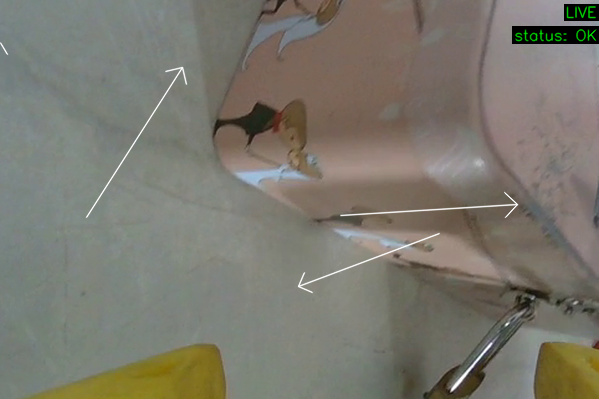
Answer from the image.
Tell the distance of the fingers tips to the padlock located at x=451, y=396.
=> 12.1 centimeters
